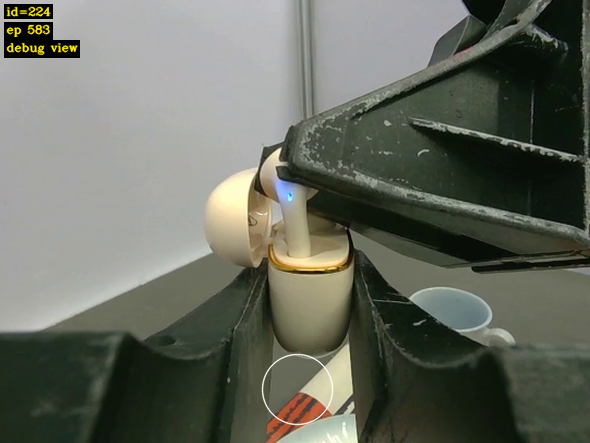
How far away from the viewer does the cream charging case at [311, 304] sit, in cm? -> About 12 cm.
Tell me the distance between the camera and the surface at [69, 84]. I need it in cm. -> About 62 cm.
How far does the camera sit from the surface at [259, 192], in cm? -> About 12 cm.
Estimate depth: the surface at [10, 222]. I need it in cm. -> About 60 cm.
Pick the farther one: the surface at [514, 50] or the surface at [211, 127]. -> The surface at [211, 127].
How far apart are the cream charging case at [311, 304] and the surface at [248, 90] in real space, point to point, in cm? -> About 83 cm.
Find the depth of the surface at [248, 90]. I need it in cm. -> About 88 cm.
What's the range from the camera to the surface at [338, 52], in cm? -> About 93 cm.
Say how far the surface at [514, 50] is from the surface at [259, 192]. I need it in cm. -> About 9 cm.
